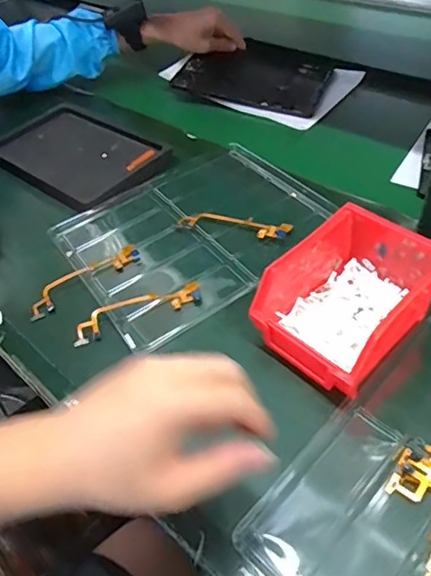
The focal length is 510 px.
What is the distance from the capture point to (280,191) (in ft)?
1.977

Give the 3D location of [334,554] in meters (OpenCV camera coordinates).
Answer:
(0.075, 0.169, 0.347)

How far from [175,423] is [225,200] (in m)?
0.361

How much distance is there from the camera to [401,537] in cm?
35.1

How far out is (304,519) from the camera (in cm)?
36.1

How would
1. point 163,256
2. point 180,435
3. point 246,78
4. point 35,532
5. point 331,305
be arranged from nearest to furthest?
1. point 180,435
2. point 331,305
3. point 163,256
4. point 246,78
5. point 35,532

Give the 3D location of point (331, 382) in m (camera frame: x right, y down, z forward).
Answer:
(0.089, 0.072, 0.406)

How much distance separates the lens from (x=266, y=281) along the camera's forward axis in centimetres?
43.3

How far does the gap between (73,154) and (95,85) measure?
10.25 inches

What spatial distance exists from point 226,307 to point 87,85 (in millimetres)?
609

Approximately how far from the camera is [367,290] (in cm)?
48.7

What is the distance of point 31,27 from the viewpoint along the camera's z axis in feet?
2.681

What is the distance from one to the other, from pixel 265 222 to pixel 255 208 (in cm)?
2.7

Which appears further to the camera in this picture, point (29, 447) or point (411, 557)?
point (411, 557)

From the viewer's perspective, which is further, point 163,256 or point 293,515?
point 163,256

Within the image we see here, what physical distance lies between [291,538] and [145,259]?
299 mm

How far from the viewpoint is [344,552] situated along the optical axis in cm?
34.8

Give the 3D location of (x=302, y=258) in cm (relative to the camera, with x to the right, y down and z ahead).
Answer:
(7.5, -2.6, 44.4)

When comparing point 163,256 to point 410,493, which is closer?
point 410,493

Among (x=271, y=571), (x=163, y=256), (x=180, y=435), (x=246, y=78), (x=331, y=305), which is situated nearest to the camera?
(x=180, y=435)

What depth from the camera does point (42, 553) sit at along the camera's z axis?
44.61 inches

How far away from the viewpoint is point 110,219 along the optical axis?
0.606m

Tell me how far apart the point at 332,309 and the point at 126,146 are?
0.404 meters
